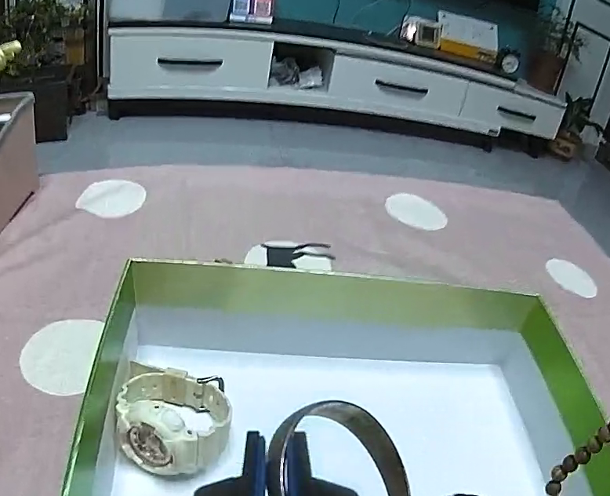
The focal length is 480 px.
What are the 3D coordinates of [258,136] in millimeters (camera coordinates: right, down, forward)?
(-168, -418, 1760)

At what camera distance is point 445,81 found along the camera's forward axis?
188.5 centimetres

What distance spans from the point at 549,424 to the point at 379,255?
8.77 inches

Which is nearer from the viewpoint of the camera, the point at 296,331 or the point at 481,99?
the point at 296,331

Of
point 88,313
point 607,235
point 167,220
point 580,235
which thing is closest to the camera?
point 88,313

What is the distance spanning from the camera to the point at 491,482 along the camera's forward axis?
259mm

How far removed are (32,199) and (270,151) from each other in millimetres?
1265

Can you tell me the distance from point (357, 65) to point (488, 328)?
1.661 meters

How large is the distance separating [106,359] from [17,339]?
124 mm

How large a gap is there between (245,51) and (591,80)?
76.53 inches

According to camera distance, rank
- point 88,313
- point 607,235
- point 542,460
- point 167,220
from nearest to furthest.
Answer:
point 542,460 → point 88,313 → point 167,220 → point 607,235

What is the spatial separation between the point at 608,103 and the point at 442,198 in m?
2.597

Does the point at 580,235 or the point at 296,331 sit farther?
the point at 580,235

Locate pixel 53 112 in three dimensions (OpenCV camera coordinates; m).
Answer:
(-0.857, -0.502, 1.478)

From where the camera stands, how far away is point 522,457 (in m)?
0.277

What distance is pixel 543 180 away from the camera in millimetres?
2027

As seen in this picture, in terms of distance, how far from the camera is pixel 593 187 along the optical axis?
85.23 inches

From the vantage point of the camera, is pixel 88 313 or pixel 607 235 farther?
pixel 607 235

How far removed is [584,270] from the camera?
1.676 feet

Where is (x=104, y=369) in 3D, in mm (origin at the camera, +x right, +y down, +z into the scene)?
(-97, 57, 214)

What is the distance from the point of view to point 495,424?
298mm

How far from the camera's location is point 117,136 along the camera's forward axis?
161.1 cm

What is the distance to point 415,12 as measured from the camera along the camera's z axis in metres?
1.979
